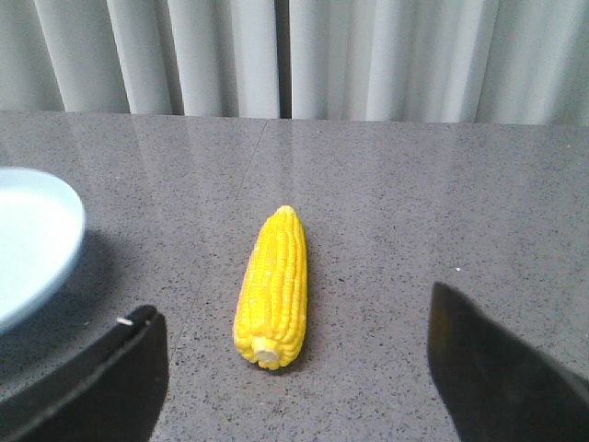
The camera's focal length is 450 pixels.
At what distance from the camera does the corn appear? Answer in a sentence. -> From where the picture was taken, the corn is about 30.6 centimeters away.
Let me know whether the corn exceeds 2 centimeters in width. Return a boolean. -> True
